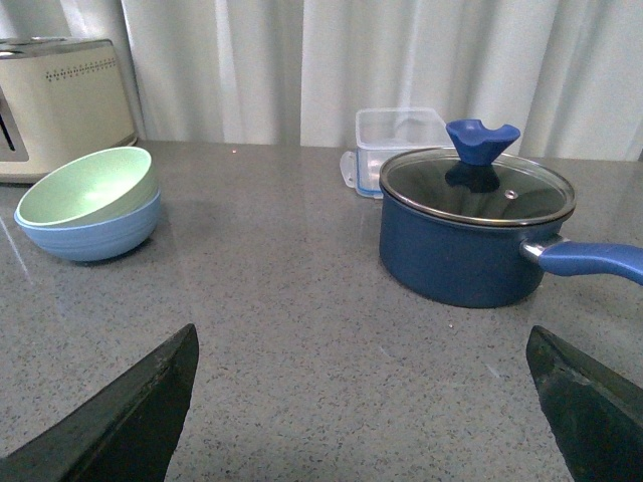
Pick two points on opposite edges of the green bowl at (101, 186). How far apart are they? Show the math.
Physical size: about 13.0 cm
Opposite edges: (15, 214), (152, 169)
Size in the image = sqrt((152 - 15)^2 + (214 - 169)^2) = 144 px
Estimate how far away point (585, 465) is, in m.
0.08
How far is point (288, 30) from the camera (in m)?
0.66
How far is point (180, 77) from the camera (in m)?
0.71
